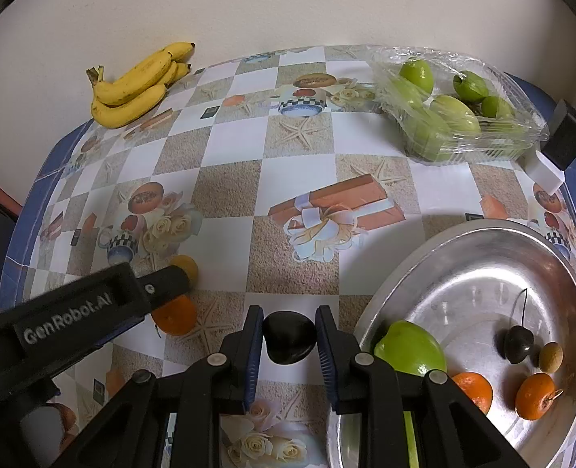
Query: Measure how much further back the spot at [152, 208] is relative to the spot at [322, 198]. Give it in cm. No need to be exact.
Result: 3
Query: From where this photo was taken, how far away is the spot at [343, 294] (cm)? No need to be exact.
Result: 16
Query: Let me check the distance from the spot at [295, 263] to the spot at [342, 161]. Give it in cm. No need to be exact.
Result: 10
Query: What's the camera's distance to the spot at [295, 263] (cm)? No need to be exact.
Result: 17
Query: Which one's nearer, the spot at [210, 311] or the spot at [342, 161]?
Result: spot at [210, 311]
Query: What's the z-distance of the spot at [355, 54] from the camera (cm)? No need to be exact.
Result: 28
